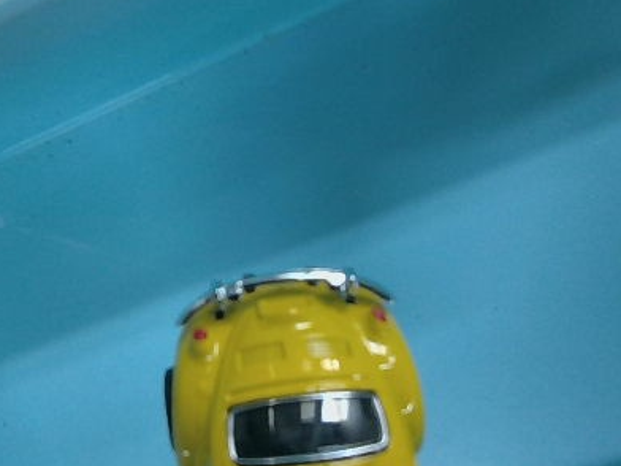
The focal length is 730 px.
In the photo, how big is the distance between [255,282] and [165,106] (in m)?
0.10

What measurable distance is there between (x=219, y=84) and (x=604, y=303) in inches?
5.15

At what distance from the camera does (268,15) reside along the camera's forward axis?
20.7 cm

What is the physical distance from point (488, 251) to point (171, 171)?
3.86 inches

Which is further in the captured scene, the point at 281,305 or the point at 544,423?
the point at 544,423

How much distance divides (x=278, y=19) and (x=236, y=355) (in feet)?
0.38

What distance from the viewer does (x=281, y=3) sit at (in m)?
0.20

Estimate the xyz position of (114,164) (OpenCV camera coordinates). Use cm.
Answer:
(-6.0, -2.1, 22.3)

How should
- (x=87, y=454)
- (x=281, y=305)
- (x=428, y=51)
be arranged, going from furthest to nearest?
(x=87, y=454), (x=428, y=51), (x=281, y=305)

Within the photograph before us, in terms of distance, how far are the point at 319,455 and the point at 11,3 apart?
4.22 inches

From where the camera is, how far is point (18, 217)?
0.744ft

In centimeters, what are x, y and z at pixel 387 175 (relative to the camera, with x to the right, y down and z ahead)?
(2.2, -1.7, 22.0)

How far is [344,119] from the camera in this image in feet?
0.72

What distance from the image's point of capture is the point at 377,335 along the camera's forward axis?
0.14 metres

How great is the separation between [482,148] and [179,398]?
125 millimetres

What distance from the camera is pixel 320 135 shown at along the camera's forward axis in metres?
0.22

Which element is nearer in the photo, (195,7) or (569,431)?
(195,7)

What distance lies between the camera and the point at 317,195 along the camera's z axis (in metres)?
0.22

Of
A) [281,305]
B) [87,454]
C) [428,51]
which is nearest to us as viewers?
[281,305]

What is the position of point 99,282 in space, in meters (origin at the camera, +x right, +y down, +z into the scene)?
(-0.068, 0.016, 0.229)

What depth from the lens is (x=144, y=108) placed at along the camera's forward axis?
0.22 meters

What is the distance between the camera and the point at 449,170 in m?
0.22

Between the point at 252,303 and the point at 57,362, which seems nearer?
the point at 252,303
